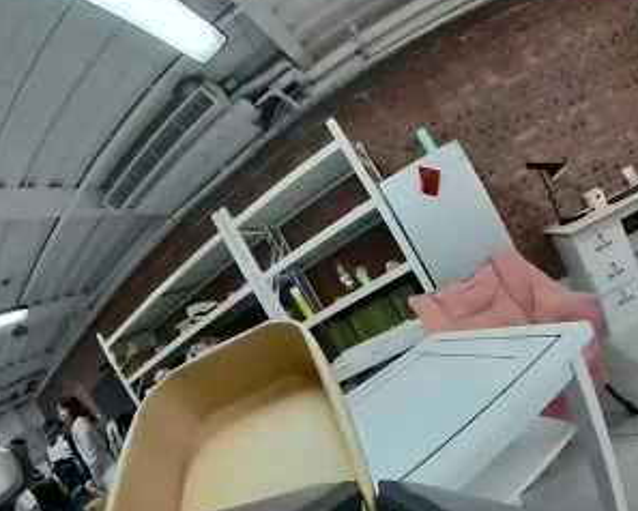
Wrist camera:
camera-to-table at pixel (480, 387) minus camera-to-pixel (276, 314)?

-5.8 ft

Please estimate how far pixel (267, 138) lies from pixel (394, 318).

6.3 ft

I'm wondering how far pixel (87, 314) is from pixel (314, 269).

11.4 ft

